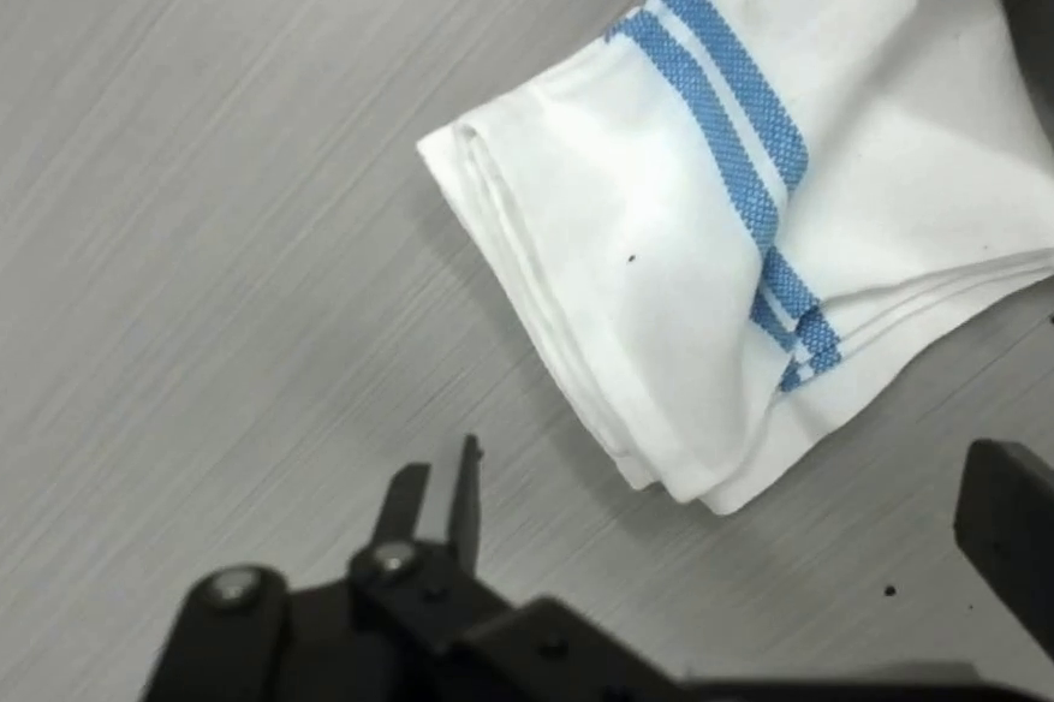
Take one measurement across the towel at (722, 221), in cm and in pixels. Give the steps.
Actual span ≈ 16.4 cm
Opposite edges: (540, 353), (1003, 19)
Span in the image = sqrt((1003 - 540)^2 + (353 - 19)^2) = 571 px
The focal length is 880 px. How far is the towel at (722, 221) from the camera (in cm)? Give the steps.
Depth = focal length * actual span / span in the image = 880 * 16.4 / 571 = 25.3 cm
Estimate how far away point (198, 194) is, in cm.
29.4
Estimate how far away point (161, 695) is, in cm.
9.2
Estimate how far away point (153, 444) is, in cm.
32.8
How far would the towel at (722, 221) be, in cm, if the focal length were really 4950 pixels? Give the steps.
Depth = focal length * actual span / span in the image = 4950 * 16.4 / 571 = 142.2 cm
